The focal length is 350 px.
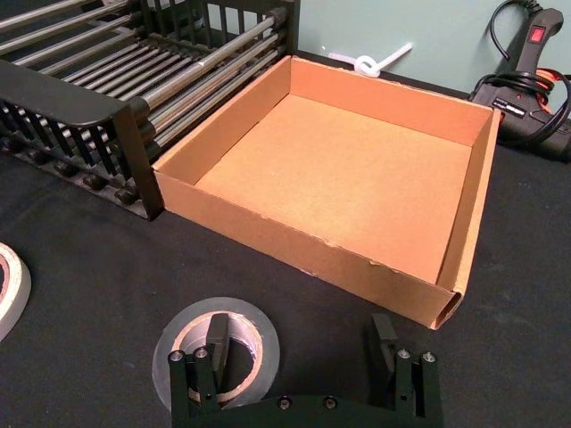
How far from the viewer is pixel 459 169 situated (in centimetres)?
29.5

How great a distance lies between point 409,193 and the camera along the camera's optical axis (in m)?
0.275

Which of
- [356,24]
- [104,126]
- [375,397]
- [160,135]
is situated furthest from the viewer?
[356,24]

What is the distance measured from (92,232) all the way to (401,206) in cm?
22.5

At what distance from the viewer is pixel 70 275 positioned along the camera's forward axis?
22.0 centimetres

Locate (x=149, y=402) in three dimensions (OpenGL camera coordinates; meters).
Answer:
(-0.068, -0.091, -0.172)

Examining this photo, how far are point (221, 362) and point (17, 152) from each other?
0.271 metres

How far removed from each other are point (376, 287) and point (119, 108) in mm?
173

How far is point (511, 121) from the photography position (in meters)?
0.302

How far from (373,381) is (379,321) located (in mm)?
34

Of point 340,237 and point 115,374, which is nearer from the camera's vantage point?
point 115,374

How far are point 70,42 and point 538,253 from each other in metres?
0.456

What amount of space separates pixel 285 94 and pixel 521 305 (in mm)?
280

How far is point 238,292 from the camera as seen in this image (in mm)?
215

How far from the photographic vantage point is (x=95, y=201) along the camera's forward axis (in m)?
0.265

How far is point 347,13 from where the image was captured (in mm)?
398

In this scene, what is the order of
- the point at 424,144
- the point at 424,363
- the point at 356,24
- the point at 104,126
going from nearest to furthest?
the point at 424,363, the point at 104,126, the point at 424,144, the point at 356,24

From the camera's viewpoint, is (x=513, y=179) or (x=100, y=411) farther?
(x=513, y=179)

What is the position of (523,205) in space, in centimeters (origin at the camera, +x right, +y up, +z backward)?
(18.2, 1.1, -26.9)

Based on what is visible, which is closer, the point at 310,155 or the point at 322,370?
the point at 322,370

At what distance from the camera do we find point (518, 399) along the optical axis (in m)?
0.176

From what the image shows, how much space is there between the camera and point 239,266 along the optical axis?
0.227 metres

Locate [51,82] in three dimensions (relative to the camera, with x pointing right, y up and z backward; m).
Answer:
(-0.141, 0.082, -0.207)
